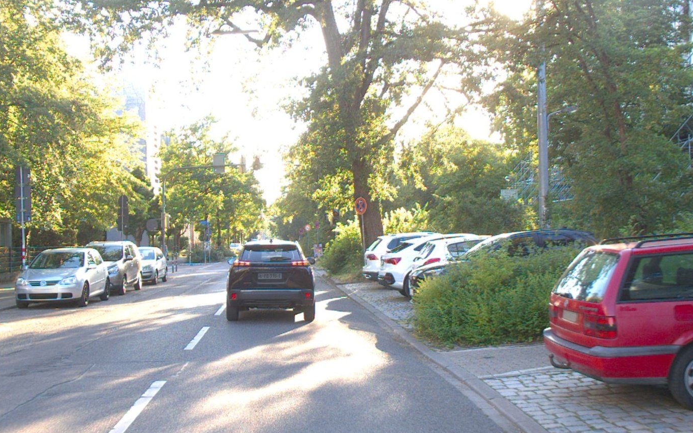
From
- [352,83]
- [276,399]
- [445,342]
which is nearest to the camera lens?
[276,399]

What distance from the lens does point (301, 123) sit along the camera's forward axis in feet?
97.6

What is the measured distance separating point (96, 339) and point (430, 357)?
5554 millimetres

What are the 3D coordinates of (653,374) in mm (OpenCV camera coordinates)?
(2726, 1336, 7379)

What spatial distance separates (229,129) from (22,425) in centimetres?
6618

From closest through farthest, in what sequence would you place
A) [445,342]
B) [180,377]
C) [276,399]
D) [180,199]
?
[276,399], [180,377], [445,342], [180,199]

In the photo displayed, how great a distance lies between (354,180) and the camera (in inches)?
1122

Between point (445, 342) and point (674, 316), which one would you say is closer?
point (674, 316)

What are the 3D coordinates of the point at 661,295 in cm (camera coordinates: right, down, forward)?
(277, 67, 736)

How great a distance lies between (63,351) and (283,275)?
4655 mm

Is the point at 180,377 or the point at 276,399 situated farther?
the point at 180,377

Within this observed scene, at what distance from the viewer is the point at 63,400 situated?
25.7 ft

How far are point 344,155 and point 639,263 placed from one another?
65.4 ft

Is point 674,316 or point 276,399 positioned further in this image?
point 276,399

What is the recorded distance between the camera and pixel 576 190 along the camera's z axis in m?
18.9

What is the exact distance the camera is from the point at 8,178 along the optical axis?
74.6 feet

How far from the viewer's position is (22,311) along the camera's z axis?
19239 mm

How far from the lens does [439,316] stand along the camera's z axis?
43.3 feet

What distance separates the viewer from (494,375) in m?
9.46

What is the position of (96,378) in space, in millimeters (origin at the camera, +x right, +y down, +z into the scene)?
(-2886, 1780, 9251)

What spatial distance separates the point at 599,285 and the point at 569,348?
72 centimetres

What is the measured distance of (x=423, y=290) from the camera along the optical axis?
1444cm

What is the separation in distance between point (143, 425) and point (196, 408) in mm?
886
